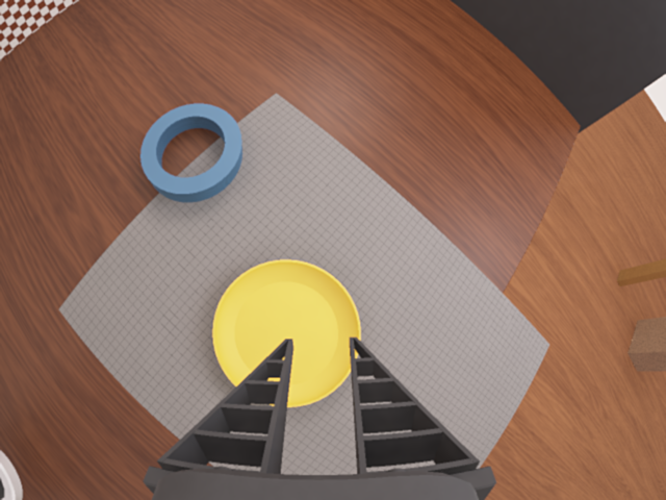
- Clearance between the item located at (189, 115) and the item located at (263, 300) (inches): 3.6
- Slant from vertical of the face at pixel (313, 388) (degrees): 57
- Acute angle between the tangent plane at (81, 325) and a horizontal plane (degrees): 0
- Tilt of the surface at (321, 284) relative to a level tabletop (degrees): 32
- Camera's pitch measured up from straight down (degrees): 18
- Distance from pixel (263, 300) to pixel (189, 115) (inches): 8.5
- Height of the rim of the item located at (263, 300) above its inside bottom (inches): 0.6
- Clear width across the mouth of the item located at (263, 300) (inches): 5.3
